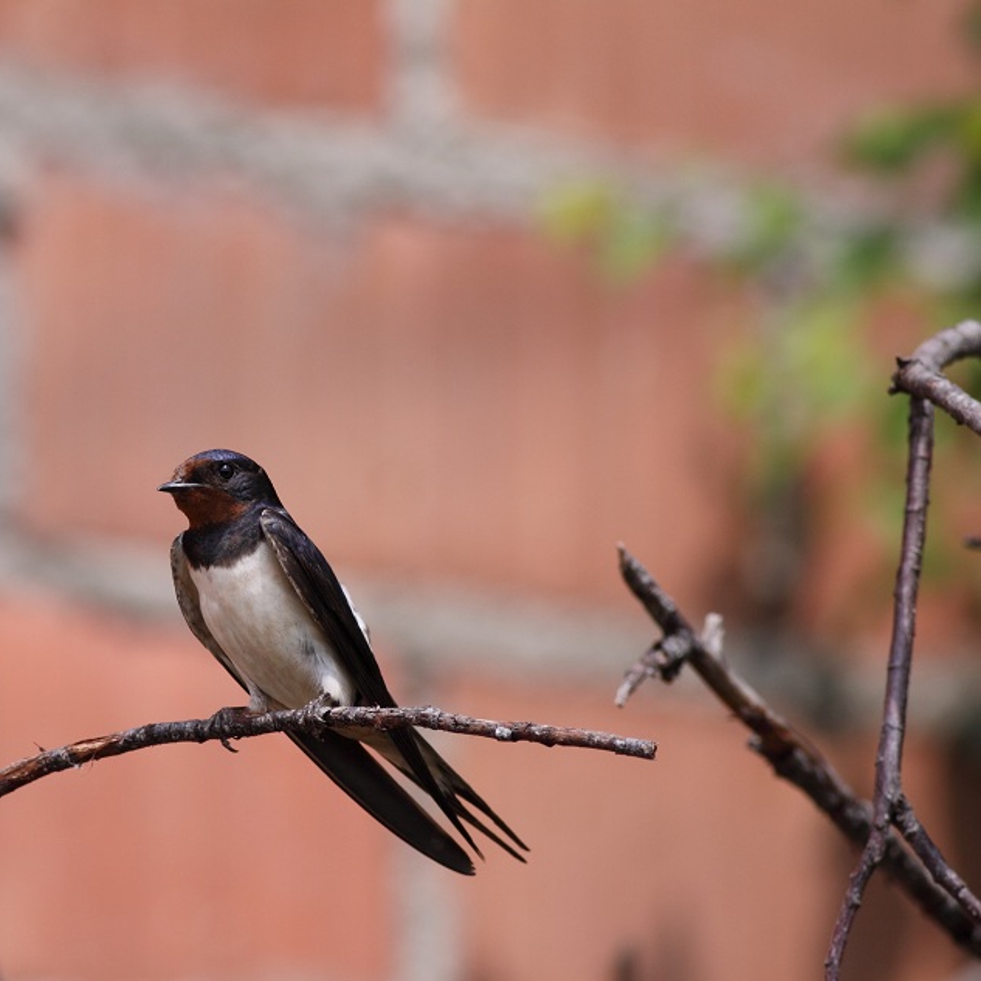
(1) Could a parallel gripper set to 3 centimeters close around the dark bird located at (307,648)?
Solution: No
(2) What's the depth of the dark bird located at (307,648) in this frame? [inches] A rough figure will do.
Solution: 45 inches
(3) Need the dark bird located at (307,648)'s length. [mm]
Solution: 176 millimeters
